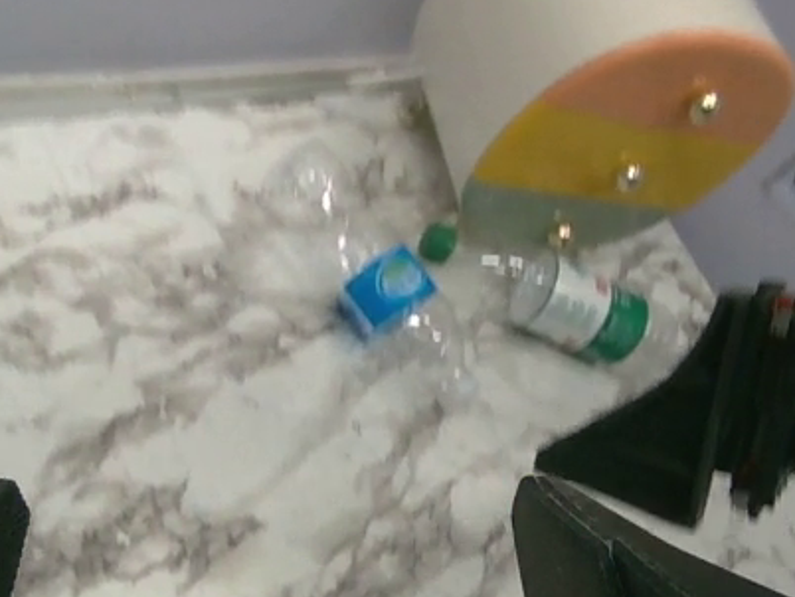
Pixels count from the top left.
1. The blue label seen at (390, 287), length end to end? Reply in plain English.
The true length of the blue label seen at (390, 287), not its pixel size, is 6.5 centimetres.
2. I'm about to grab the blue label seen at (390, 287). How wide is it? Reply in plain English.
The real-world width of the blue label seen at (390, 287) is close to 4.6 centimetres.
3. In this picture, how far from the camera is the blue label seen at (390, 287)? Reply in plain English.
The blue label seen at (390, 287) is at a depth of 59.9 centimetres.
